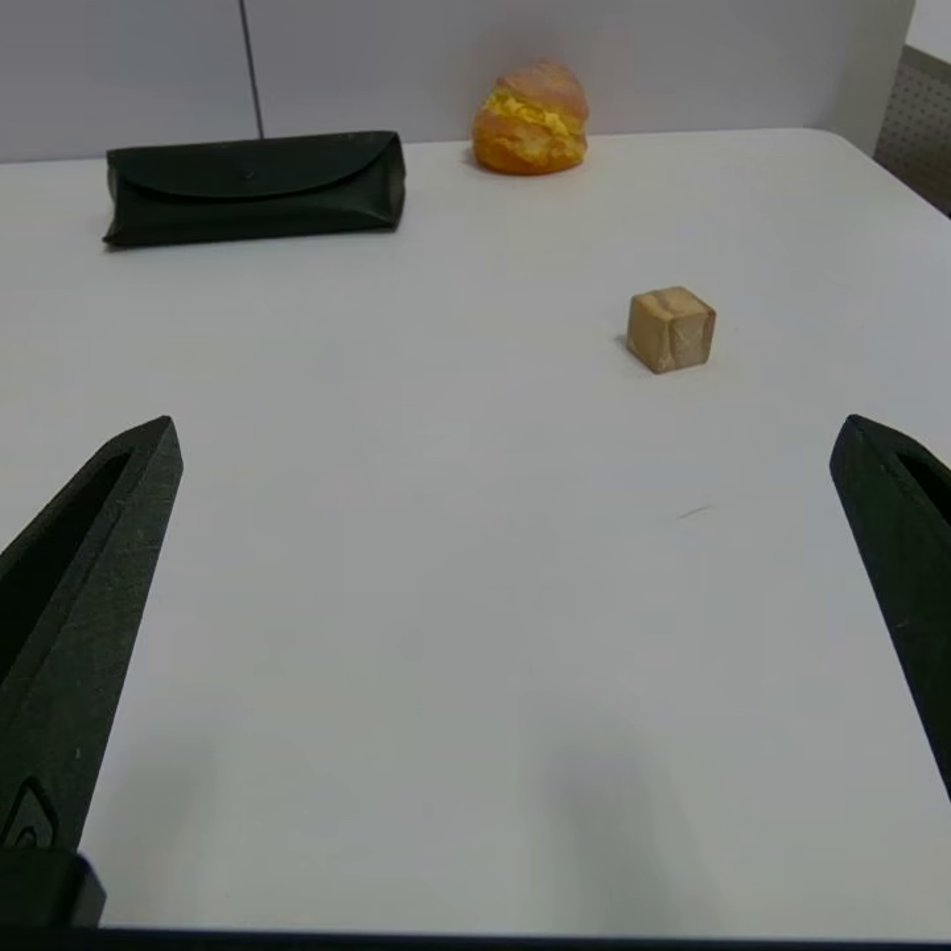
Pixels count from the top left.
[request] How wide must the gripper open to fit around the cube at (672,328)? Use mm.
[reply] The real-world width of the cube at (672,328) is close to 35 mm.
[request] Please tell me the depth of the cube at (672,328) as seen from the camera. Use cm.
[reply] The cube at (672,328) appears at a camera distance of 34.4 cm.
